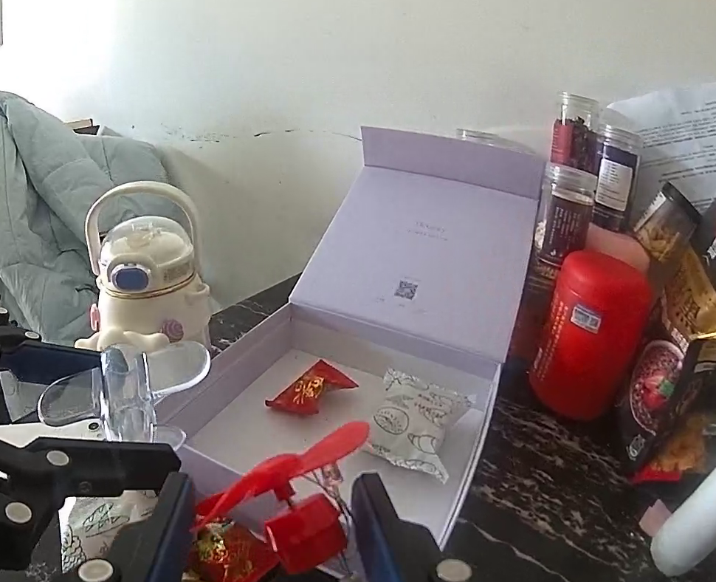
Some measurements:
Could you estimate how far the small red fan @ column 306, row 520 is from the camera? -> 9 cm
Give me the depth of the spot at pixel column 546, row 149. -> 57 cm
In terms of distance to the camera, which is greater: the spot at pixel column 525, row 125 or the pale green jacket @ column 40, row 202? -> The pale green jacket @ column 40, row 202
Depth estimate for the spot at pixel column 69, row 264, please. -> 76 cm
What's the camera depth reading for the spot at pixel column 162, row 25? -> 84 cm
